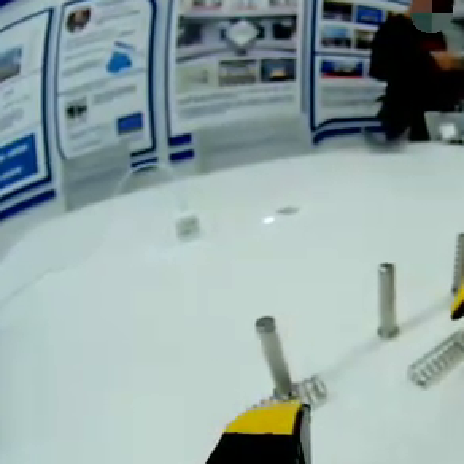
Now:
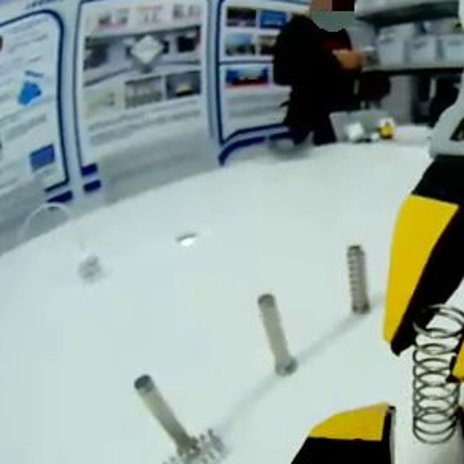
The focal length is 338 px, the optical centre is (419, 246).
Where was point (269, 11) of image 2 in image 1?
[365, 8]
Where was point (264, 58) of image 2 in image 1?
[360, 52]
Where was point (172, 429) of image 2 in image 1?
[277, 372]
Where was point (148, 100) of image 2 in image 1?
[242, 81]
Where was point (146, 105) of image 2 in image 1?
[240, 86]
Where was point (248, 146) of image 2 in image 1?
[342, 135]
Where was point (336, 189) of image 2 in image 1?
[433, 185]
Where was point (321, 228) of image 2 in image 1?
[422, 218]
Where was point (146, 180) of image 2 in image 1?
[241, 155]
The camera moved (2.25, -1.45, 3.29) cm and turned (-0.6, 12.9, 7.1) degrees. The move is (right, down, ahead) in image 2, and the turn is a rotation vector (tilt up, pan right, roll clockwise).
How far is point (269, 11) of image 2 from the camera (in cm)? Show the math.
In image 1: (365, 8)
Lens distortion: too large to triangulate
Depth ≈ 188.8 cm
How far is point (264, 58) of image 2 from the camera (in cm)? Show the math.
In image 1: (360, 52)
Lens distortion: too large to triangulate
Depth ≈ 200.8 cm
